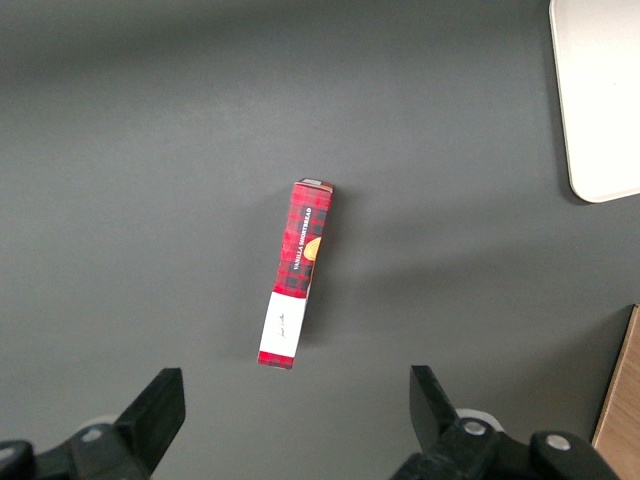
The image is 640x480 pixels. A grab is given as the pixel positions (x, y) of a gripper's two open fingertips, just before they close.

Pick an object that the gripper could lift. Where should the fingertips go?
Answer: [[271, 267], [320, 278]]

